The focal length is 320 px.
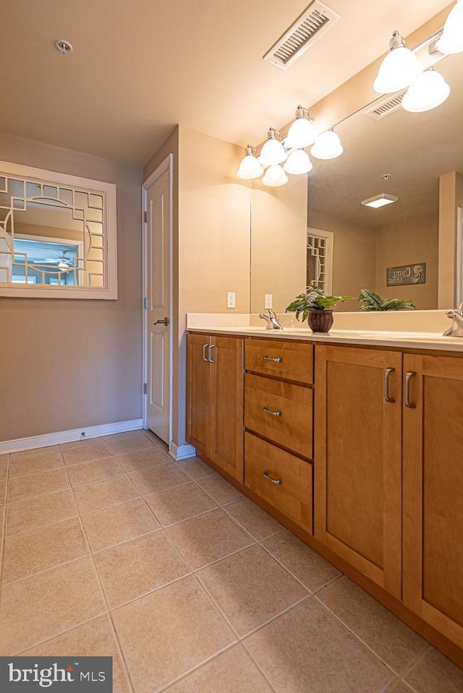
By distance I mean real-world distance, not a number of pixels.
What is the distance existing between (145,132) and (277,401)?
82.3 inches

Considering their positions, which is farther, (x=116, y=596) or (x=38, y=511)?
(x=38, y=511)

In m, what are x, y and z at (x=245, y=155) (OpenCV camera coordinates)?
(0.11, -1.43, 2.42)

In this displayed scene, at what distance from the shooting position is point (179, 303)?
86.8 inches

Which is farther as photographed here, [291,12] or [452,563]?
[291,12]

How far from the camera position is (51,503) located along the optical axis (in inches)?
67.9

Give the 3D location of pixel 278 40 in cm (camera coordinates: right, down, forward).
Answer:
(22, -142, 150)

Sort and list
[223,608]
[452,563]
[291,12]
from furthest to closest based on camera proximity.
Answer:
[291,12] → [223,608] → [452,563]

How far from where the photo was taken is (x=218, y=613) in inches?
41.9

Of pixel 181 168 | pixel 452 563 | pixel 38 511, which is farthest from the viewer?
pixel 181 168

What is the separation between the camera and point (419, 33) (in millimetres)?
1434

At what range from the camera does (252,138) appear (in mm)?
2334

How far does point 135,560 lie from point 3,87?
2.54m

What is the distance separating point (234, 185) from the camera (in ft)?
7.91

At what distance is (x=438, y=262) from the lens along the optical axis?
138 cm

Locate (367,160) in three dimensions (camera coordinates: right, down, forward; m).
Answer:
(0.70, -0.96, 1.67)

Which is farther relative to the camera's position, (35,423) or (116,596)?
(35,423)

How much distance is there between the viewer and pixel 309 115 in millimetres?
1900

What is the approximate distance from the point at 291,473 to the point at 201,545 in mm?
499

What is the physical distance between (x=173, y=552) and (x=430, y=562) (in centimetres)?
95

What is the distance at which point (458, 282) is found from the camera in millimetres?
1311

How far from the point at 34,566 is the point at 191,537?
620 millimetres

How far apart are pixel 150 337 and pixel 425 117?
88.2 inches
